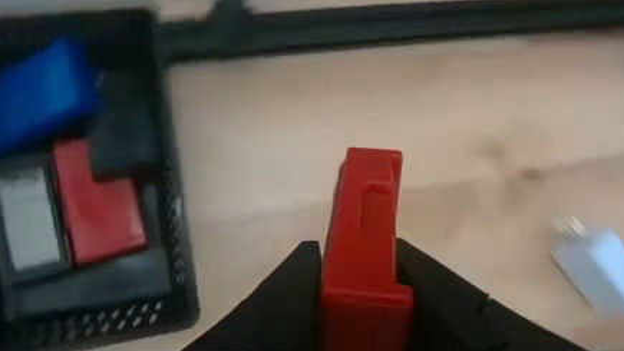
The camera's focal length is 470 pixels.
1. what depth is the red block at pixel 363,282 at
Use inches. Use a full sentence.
The range from the camera to the red block at pixel 363,282 is 3.0 in.
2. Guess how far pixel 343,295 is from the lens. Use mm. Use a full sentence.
Pixel 343,295 has a depth from the camera of 74 mm.
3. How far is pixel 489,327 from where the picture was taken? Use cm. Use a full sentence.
Pixel 489,327 appears at a camera distance of 6.4 cm.
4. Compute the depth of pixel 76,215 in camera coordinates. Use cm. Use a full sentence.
From where the picture was taken, pixel 76,215 is about 23.3 cm away.
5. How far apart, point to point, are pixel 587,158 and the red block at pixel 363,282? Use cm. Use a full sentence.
Taking depth into account, pixel 587,158 and the red block at pixel 363,282 are 30.1 cm apart.
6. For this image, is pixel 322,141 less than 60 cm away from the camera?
Yes.
